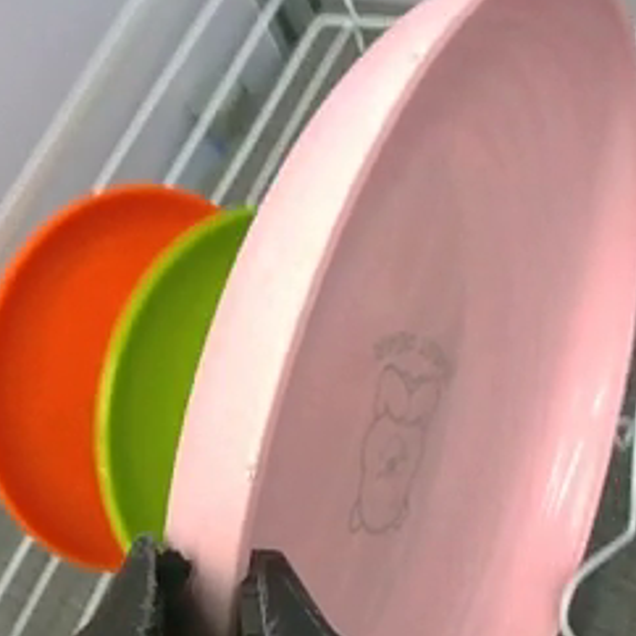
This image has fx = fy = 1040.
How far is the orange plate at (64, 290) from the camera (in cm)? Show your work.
Real size ≈ 13.0 cm
Edge pixels: (27, 531), (119, 189)
Size in pixels = √((119 − 27)² + (531 − 189)²) = 354 px
Depth = focal length × real size / size in pixels = 1040 × 13.0 / 354 = 38.2 cm
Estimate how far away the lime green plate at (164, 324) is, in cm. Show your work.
Real size ≈ 10.2 cm
Edge pixels: (110, 525), (197, 225)
Size in pixels = √((197 − 110)² + (525 − 225)²) = 312 px
Depth = focal length × real size / size in pixels = 1040 × 10.2 / 312 = 34.0 cm
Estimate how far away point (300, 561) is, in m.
0.179
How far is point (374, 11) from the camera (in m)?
0.534
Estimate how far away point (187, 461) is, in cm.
13.7
